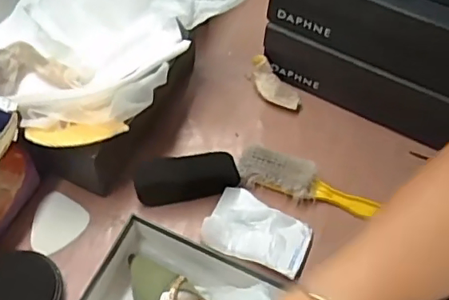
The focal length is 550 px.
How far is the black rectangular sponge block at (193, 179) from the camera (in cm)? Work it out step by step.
Edge pixels: (133, 186), (239, 171)
Actual span ≈ 13.3 cm
Span in the image = √((239 − 133)² + (186 − 171)²) = 107 px
Distance from the camera = focal length × actual span ÷ span in the image = 550 × 13.3 ÷ 107 = 68.4 cm
